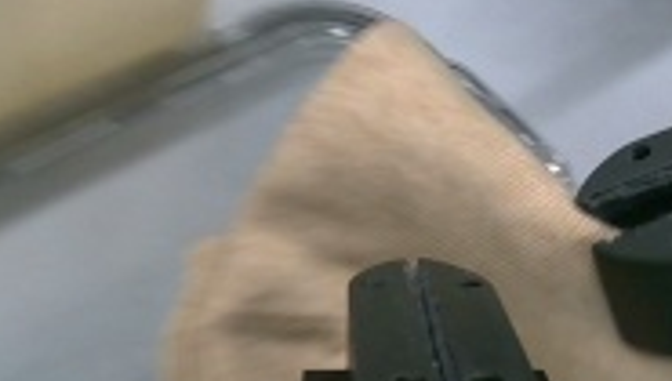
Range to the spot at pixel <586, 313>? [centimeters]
10
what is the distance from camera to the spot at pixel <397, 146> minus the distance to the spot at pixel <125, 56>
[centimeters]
-7
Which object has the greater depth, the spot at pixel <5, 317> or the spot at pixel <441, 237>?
spot at pixel <5, 317>
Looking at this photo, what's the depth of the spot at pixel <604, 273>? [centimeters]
10
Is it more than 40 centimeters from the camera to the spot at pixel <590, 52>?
No
